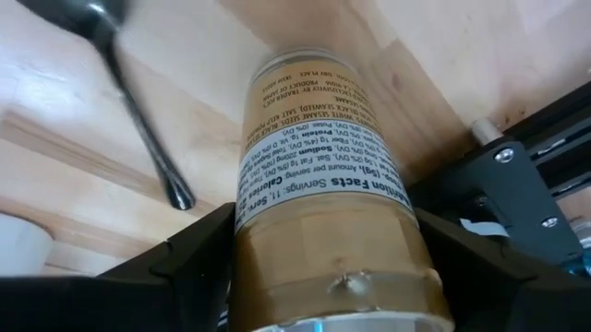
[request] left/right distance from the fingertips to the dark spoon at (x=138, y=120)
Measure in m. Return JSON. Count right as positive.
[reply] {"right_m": -0.09}
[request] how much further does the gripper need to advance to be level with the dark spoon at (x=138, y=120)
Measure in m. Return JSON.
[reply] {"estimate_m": 0.06}
